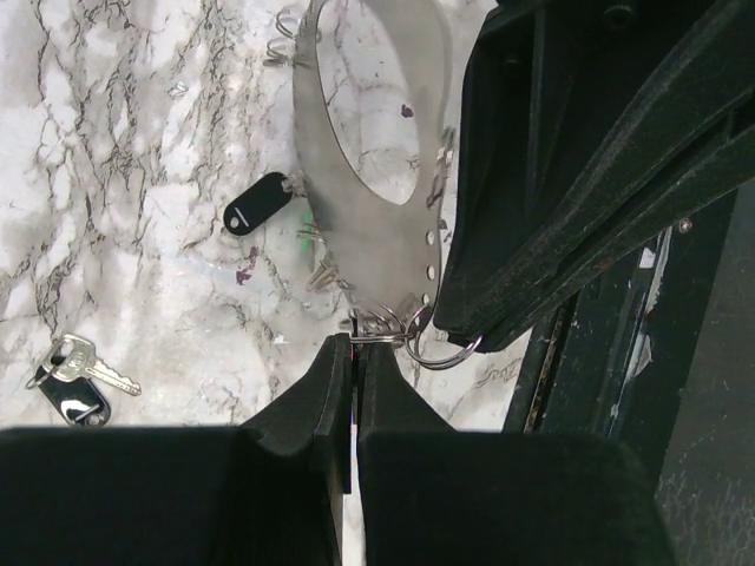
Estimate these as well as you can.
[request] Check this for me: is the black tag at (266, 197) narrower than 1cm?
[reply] No
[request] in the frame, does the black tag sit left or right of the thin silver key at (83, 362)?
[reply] Right
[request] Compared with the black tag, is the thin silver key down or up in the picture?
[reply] Down
